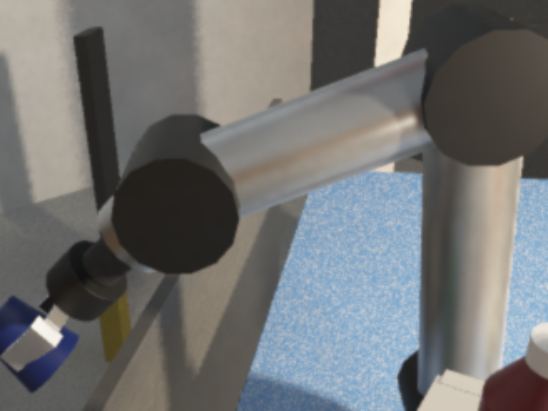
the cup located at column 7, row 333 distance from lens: 654 millimeters.
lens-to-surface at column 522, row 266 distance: 1242 millimeters.
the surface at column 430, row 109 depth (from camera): 542 millimeters.
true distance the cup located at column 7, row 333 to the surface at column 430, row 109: 453 millimeters.
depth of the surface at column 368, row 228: 1378 millimeters.
